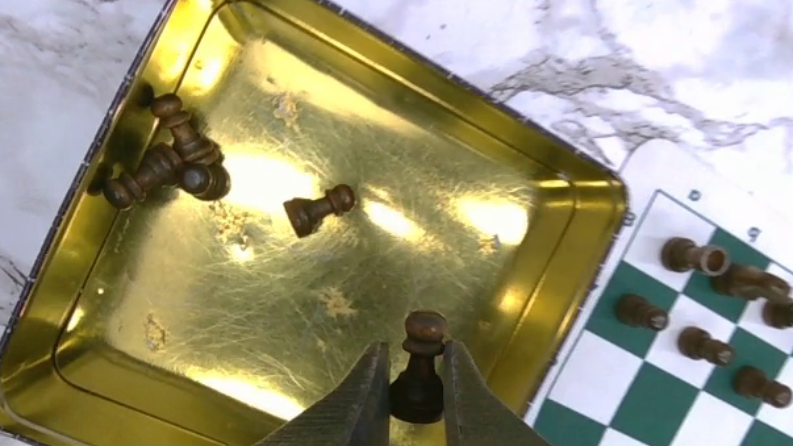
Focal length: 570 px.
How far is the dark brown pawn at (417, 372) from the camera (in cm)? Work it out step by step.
Real size: about 2.8 cm
Opposite edges: (414, 423), (422, 310)
Size in pixels = sqrt((422 - 414)^2 + (423 - 310)^2) = 113 px
Distance = focal length * real size / size in pixels = 570 * 2.8 / 113 = 14.1 cm
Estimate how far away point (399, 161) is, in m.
0.241
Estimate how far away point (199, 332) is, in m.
0.235
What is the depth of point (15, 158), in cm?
21.7
